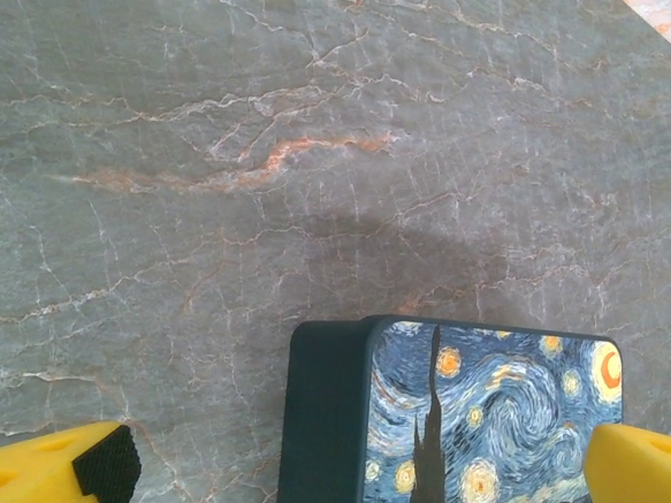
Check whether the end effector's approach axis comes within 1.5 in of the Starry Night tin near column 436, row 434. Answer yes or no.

no

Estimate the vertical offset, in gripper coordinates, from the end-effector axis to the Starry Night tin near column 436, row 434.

6.2 cm down

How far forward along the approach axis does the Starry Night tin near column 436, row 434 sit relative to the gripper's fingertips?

~6.5 cm

